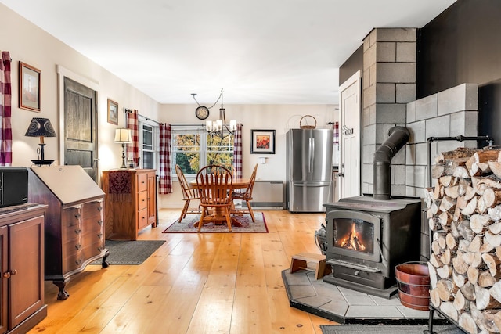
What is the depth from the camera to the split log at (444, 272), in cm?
184.9
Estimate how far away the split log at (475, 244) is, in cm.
158.7
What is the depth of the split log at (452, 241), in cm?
179.8
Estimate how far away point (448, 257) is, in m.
1.839
